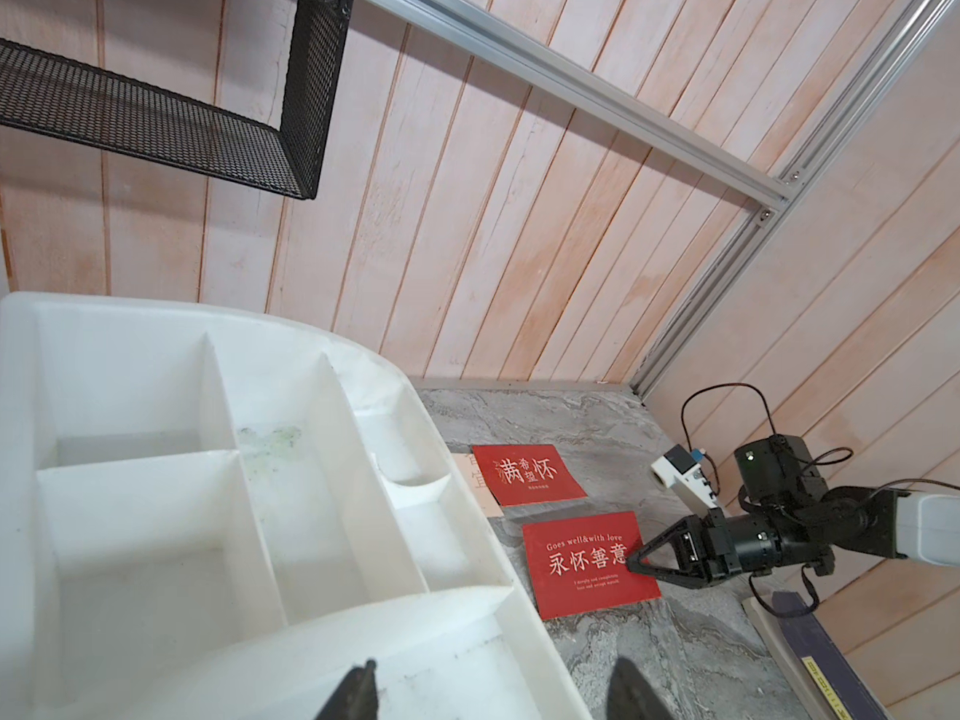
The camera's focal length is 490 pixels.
[request] Which way should the end effector shift to line up with the white organizer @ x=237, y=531, left or right? Answer in JSON.
[reply] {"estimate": "left"}
[request] What is the projected distance from the fingertips to the white organizer along the approach direction in inches? Answer in JSON.
[reply] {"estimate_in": 2.8}
